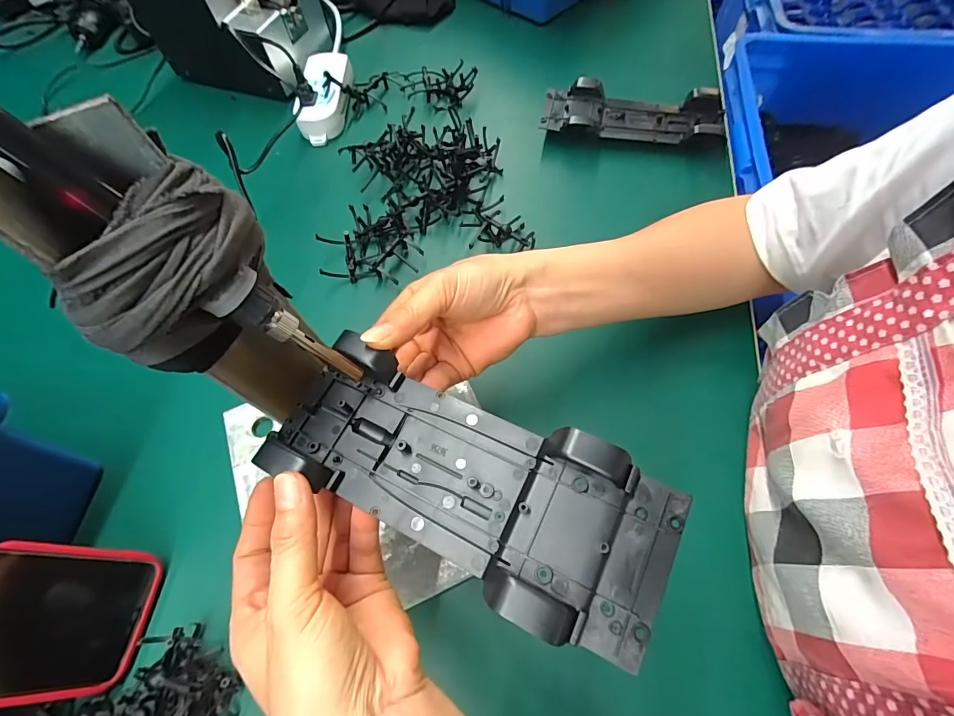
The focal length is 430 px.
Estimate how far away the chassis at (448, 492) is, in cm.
19.8
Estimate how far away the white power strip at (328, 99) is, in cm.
53.1
